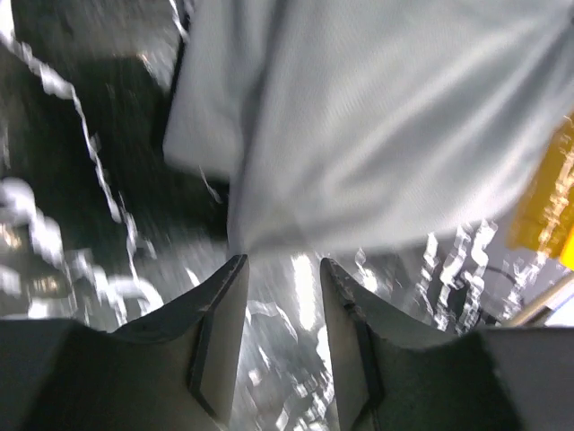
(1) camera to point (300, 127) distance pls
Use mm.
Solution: 149mm.
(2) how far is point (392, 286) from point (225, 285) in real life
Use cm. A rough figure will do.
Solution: 19cm.
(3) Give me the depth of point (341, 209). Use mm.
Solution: 176mm.
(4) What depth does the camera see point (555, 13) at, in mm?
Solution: 183mm.
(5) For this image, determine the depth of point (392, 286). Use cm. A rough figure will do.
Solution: 26cm.
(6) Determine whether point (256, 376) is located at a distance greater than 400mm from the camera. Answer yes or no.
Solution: No.
